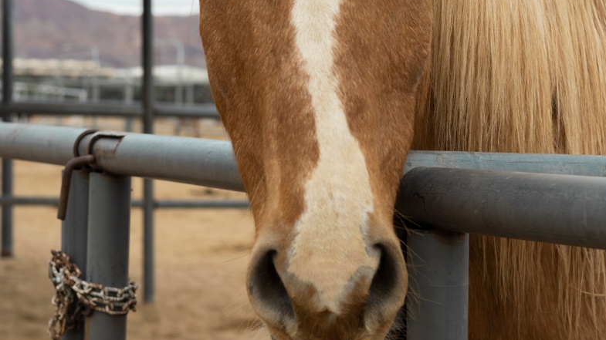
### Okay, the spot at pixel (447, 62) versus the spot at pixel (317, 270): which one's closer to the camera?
The spot at pixel (317, 270) is closer.

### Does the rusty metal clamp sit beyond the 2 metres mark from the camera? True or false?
False.

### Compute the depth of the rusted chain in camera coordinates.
Approximately 1.63 metres.

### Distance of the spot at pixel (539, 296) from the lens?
It's 1.52 metres away.

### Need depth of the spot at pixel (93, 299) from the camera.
Roughly 1.60 metres.

